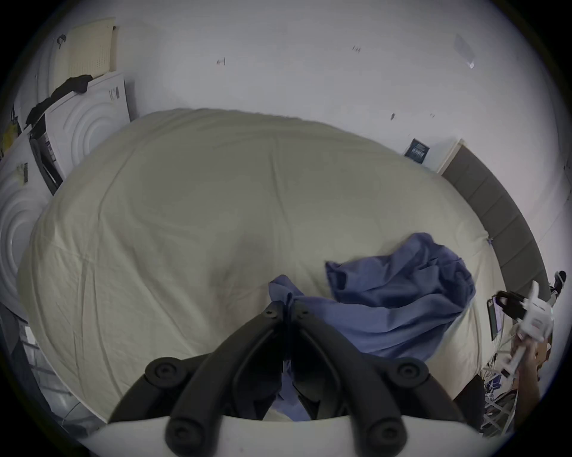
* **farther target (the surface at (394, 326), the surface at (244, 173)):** surface at (244, 173)
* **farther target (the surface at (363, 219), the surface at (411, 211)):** surface at (411, 211)
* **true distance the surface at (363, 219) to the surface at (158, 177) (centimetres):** 48.2
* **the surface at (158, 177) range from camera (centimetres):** 30.9
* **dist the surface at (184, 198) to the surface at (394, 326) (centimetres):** 40.8
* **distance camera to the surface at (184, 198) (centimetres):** 28.9
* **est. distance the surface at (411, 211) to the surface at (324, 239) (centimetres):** 34.6
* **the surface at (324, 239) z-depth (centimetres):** 29.4
